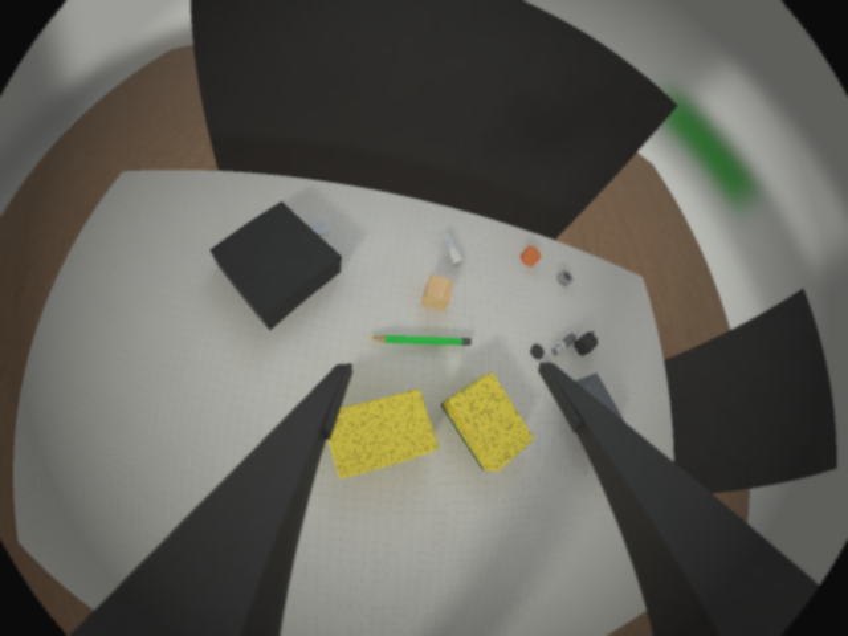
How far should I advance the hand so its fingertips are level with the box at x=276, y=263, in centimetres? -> 21.8 centimeters
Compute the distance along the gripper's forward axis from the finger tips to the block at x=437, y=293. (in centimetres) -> 24.7 centimeters
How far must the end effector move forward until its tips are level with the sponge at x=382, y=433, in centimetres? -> 11.2 centimeters
